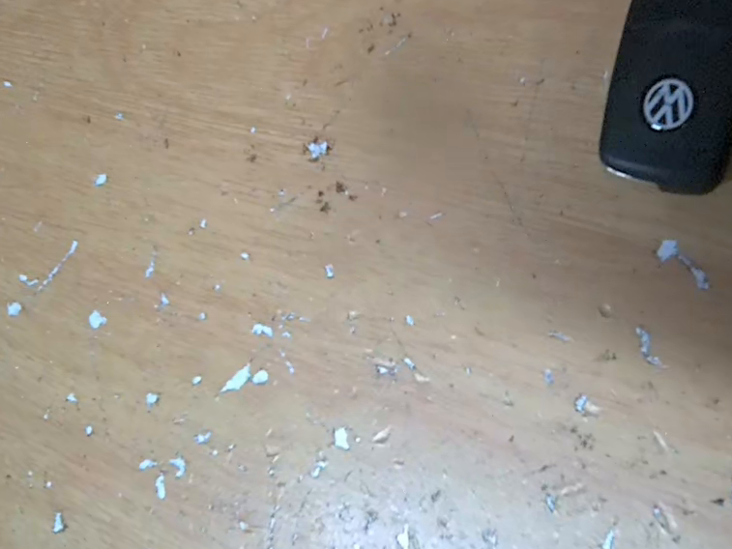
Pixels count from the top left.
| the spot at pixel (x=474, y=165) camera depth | 0.197 m. |
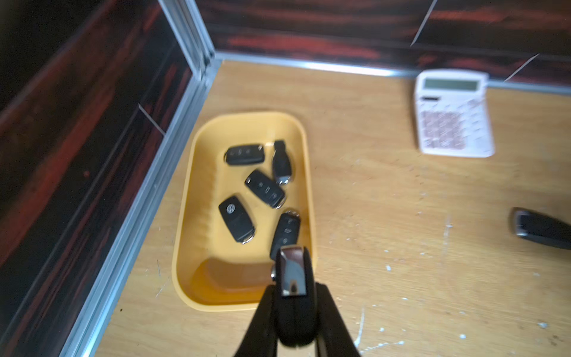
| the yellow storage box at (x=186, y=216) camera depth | 0.261 m. |
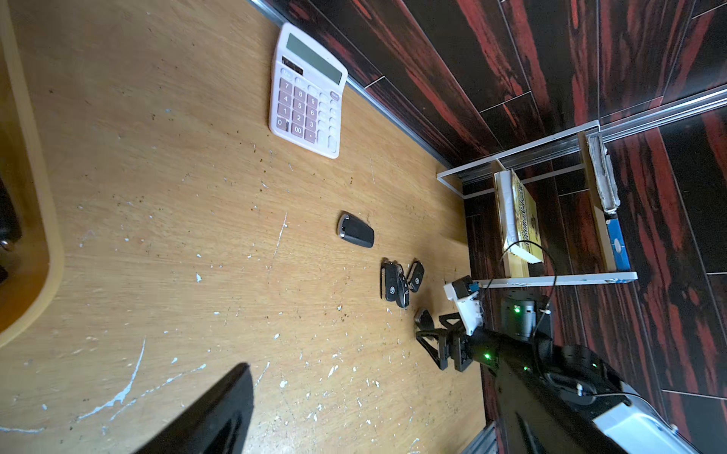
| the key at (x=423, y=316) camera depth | 0.549 m. |
